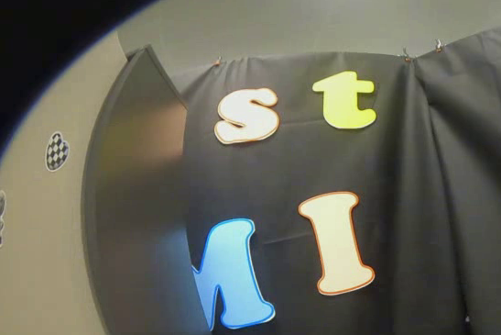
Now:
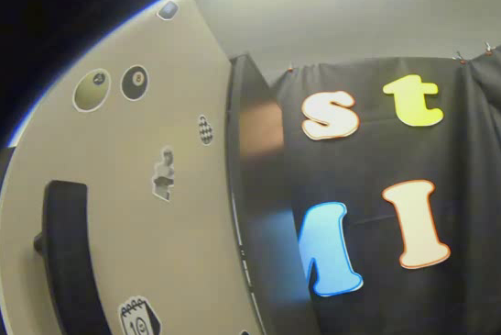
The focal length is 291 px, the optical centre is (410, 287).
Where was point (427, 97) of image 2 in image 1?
[360, 96]
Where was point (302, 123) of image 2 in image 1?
[215, 124]
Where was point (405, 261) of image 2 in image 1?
[323, 286]
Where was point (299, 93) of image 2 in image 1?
[218, 90]
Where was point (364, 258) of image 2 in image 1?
[275, 284]
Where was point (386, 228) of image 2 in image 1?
[301, 248]
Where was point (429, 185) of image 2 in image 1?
[352, 198]
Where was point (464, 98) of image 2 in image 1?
[403, 99]
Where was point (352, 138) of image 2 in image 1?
[268, 142]
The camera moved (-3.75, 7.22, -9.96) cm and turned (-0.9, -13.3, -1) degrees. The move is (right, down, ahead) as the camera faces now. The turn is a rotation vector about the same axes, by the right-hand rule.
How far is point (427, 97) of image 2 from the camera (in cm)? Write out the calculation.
Same point in image 1: (360, 96)
Lens distortion: too large to triangulate
Depth ~ 87.2 cm
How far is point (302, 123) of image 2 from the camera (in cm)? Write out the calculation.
Same point in image 1: (215, 124)
Lens distortion: too large to triangulate
Depth ~ 76.3 cm
